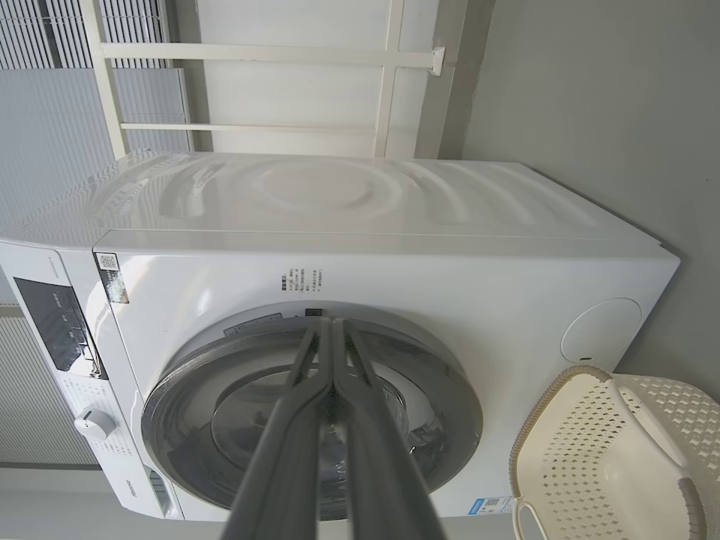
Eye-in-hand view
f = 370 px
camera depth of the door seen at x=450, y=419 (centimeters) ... 47
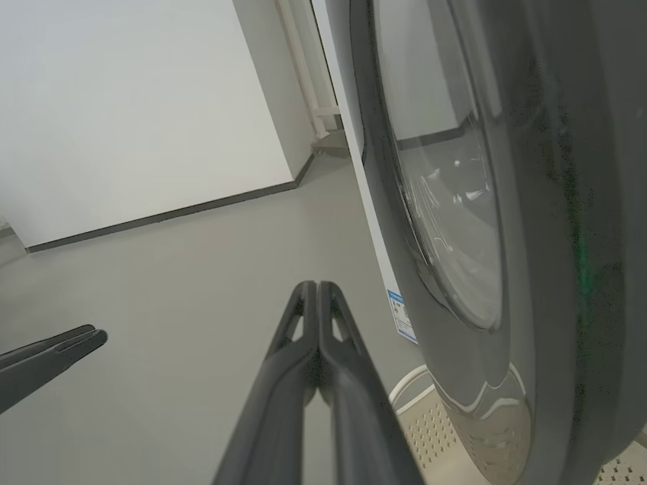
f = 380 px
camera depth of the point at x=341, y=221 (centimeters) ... 127
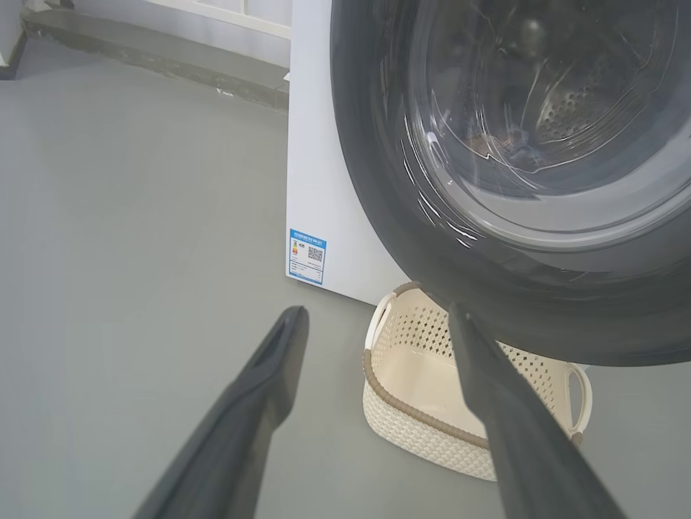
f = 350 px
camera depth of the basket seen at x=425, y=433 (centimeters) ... 41
